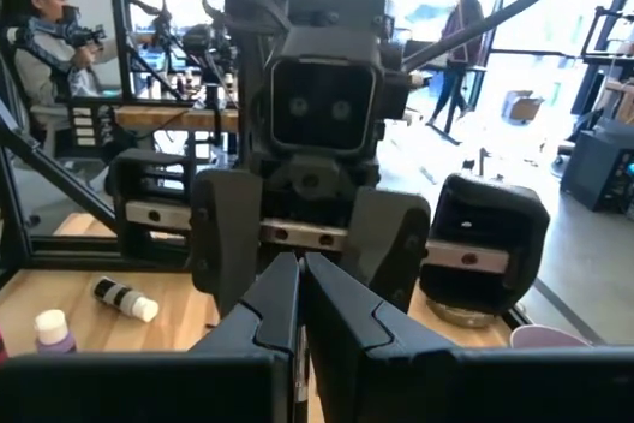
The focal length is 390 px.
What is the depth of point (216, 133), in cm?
158.7
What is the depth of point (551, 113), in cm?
416.0
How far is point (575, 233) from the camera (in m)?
2.554
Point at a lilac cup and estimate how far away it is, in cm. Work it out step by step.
Pixel: (532, 335)
Edge pixels: (510, 336), (576, 336)
Size in the image = 576 - 510 = 66 px
Real size ≈ 6.0 cm
Distance from the camera = focal length * real size / size in the image = 390 * 6.0 / 66 = 35.5 cm
